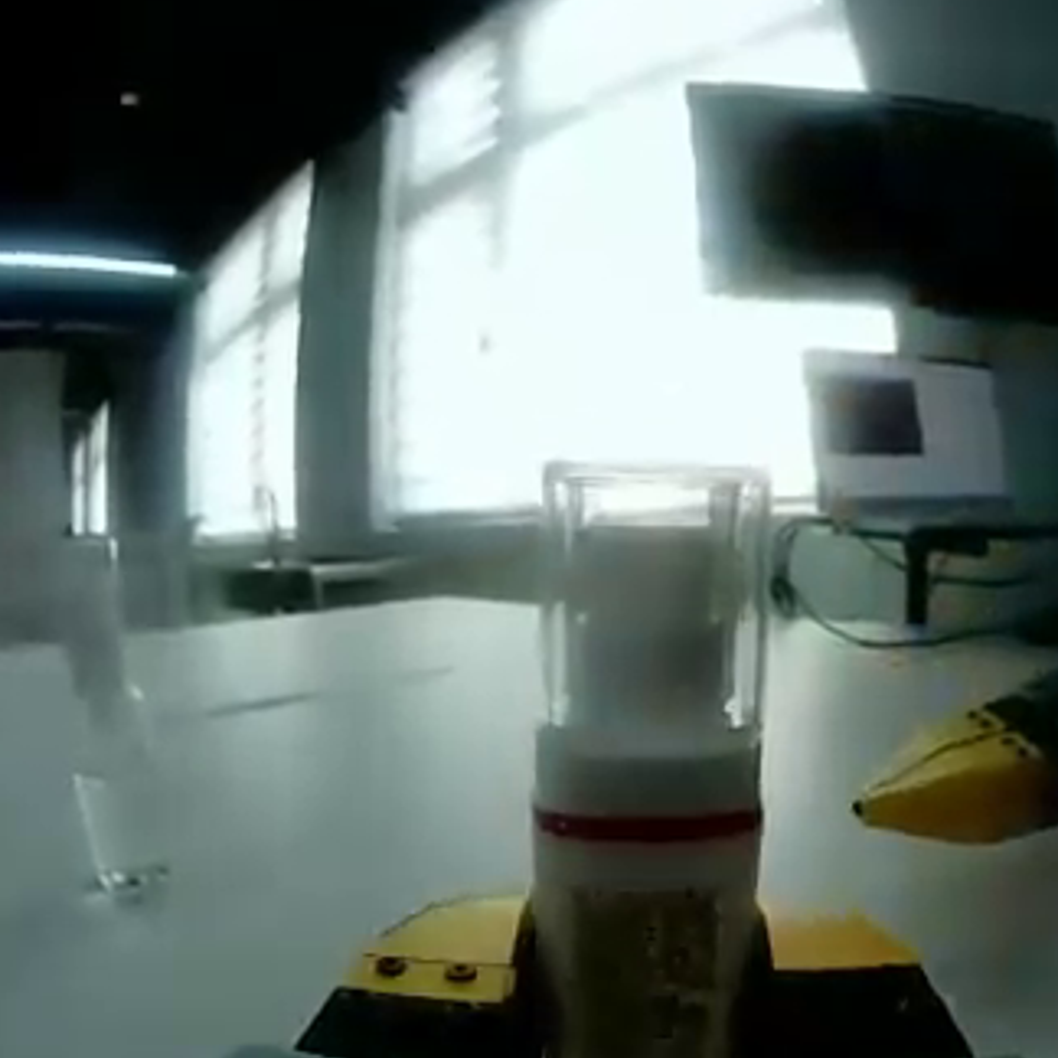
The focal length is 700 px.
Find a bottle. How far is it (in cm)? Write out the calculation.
Location: (651, 618)
Endpoints: (532, 827), (757, 834)
Apparent span = √((757 − 532)² + (834 − 827)²) = 225 px
Physical span ≈ 2.7 cm
Distance = focal length × physical span ÷ apparent span = 700 × 2.7 ÷ 225 = 8.4 cm
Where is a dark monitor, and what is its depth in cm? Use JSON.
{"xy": [935, 204], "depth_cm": 81.8}
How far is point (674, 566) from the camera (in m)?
0.078
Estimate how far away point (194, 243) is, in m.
3.351
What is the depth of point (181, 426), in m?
3.646
